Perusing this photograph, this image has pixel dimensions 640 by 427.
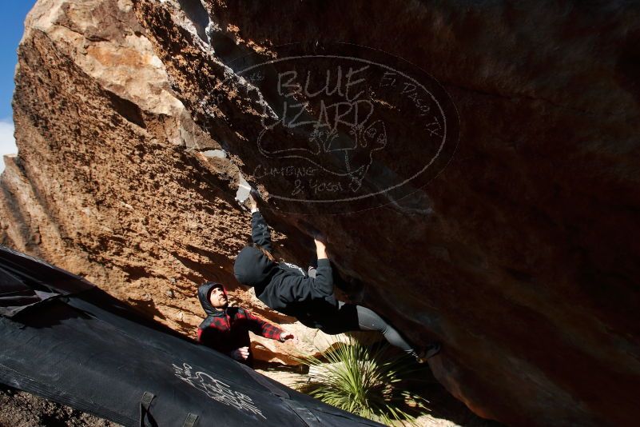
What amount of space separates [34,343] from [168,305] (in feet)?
12.0

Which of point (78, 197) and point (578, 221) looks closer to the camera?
point (578, 221)

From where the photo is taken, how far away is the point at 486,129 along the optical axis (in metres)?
1.84

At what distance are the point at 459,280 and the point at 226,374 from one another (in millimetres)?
1344

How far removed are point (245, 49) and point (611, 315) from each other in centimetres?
201

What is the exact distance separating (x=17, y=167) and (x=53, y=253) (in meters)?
0.94

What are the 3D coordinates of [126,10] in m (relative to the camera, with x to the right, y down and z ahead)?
(-1.32, -1.38, 3.28)

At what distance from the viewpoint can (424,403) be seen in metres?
4.14

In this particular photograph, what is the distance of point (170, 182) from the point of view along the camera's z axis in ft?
12.1

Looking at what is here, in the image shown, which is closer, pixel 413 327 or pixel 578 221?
pixel 578 221

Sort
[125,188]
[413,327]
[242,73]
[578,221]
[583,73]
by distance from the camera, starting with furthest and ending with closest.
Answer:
[125,188], [413,327], [242,73], [578,221], [583,73]

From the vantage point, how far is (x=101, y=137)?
3.80 m

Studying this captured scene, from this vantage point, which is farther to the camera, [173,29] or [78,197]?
[78,197]

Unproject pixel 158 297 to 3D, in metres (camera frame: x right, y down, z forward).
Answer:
(-1.76, 0.91, 5.25)

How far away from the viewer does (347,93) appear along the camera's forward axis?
6.82 feet

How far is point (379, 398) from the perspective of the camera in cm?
418

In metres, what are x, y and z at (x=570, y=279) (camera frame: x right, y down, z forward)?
(1.11, 0.29, 2.14)

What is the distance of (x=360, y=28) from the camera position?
1798mm

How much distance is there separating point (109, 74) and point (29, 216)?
2538 millimetres

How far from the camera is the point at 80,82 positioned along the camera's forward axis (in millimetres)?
3447

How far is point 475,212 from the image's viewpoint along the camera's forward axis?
2.18 meters

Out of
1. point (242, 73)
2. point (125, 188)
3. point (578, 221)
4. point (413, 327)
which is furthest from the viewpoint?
point (125, 188)

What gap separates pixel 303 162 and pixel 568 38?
145 centimetres
